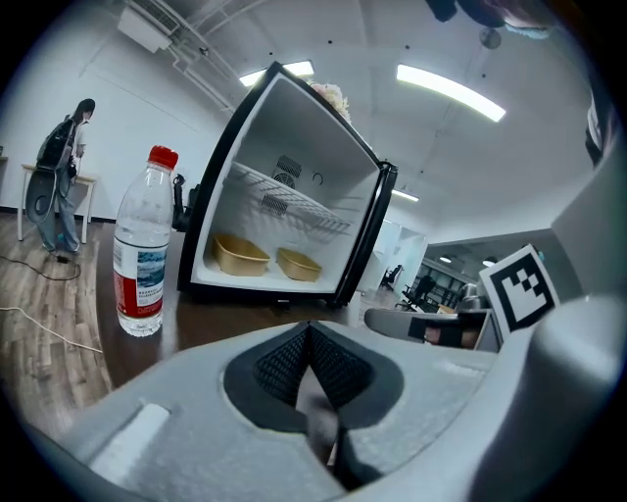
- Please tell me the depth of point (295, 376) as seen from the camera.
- About 0.083 metres.
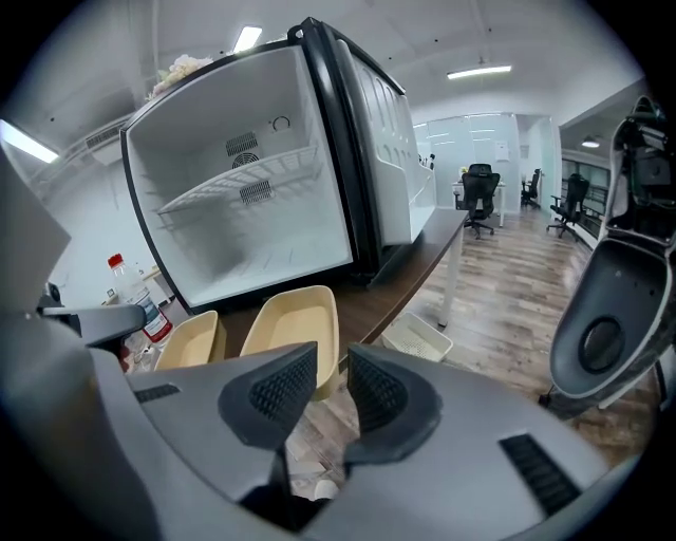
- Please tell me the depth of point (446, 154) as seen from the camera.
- About 2.806 metres.
